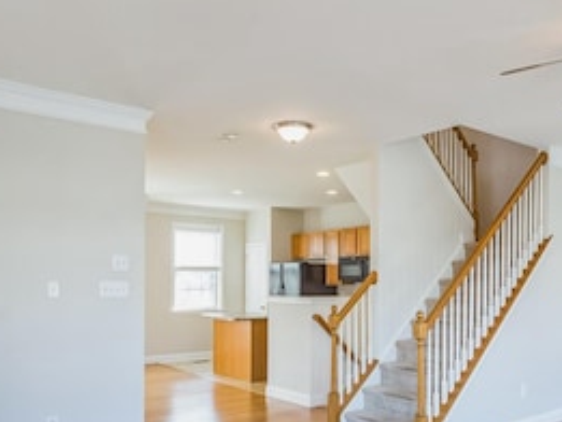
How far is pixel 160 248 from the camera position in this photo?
9187mm

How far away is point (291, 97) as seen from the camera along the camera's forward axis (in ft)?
12.6

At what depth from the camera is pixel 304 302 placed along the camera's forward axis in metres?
5.99

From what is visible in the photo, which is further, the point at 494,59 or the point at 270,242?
the point at 270,242

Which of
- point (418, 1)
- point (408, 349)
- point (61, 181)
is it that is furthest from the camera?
point (408, 349)

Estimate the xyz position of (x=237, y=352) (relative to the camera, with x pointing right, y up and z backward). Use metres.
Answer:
(-0.55, -1.91, -7.28)

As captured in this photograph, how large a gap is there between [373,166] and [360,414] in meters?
2.22

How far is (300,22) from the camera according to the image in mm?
2760

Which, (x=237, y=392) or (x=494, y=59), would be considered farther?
(x=237, y=392)

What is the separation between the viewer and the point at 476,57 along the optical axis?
310cm

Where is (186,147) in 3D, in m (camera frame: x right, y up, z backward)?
(-0.84, 0.54, -5.31)

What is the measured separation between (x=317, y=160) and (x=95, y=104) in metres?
2.40

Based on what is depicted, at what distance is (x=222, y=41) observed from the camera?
3000 mm

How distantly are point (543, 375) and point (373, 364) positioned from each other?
1.60 metres

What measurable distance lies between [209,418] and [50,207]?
2648 mm

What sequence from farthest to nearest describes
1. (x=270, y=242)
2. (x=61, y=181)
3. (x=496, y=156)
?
(x=270, y=242) → (x=496, y=156) → (x=61, y=181)

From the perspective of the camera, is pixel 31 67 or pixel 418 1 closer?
pixel 418 1

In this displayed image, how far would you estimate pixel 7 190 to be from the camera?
371 centimetres

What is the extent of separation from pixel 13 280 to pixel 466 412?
343cm

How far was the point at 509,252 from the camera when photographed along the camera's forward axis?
4798mm

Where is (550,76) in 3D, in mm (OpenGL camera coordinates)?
(1599, 770, -3334)

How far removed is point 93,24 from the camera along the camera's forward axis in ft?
9.40

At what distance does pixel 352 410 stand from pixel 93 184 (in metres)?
2.86
